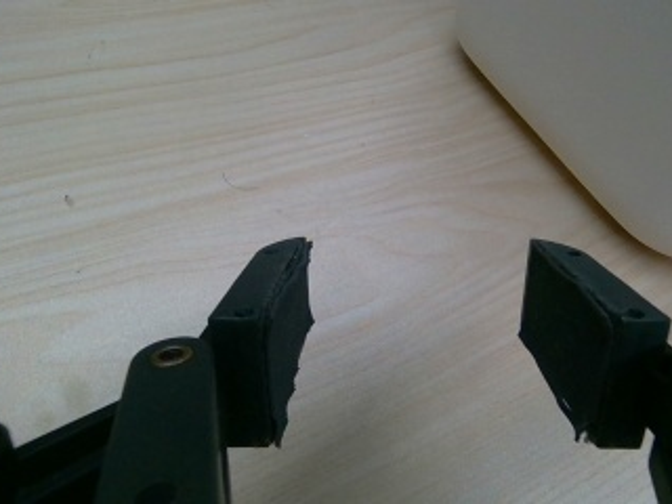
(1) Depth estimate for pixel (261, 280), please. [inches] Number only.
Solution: 3.3
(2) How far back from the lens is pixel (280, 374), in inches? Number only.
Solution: 3.2
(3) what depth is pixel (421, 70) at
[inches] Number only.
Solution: 8.4
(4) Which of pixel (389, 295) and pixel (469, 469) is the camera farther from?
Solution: pixel (389, 295)
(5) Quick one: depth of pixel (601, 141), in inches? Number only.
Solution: 6.1
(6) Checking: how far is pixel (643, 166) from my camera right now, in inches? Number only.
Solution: 5.7
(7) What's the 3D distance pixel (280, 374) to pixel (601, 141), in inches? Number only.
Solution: 5.6
